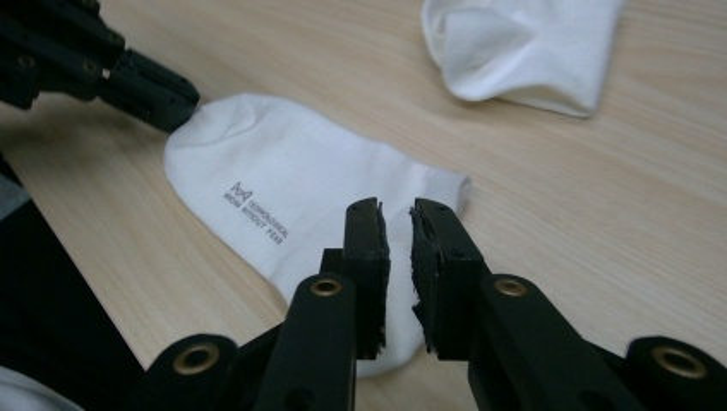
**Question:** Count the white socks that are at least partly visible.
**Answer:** There are two white socks.

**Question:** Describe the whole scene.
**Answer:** White socks lie on a light wood-grain surface, one spread out with dark printing on it and another partly visible at the top. Black gripper fingers with brass-colored fittings reach in from the bottom, and another black gripper touches the printed sock from the upper left. A dark area is visible beyond the surface's edge at the lower left.

**Question:** Compared to the sock seen at (283, 187), how much farther from the lens is the spot at (134, 144)?
**Answer:** 3.7 cm

**Question:** Which sits in front relative to the camera, the spot at (246, 119) or the spot at (335, 238)?
**Answer:** the spot at (335, 238)

**Question:** Are the camera and the spot at (597, 297) more than 30 cm apart? Return a boolean.
**Answer:** false

**Question:** Guess how far the spot at (251, 43) is from the lens.
**Answer:** 25.4 cm

